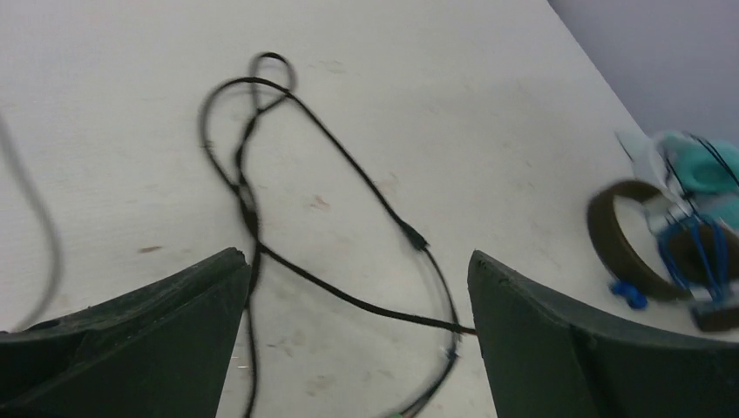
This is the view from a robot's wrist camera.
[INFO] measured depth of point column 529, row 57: 0.562 m.
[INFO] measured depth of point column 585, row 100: 0.573 m.
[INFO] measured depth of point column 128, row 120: 0.274 m.
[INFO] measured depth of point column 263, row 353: 0.243 m.
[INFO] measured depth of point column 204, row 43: 0.332 m.
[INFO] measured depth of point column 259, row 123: 0.319 m.
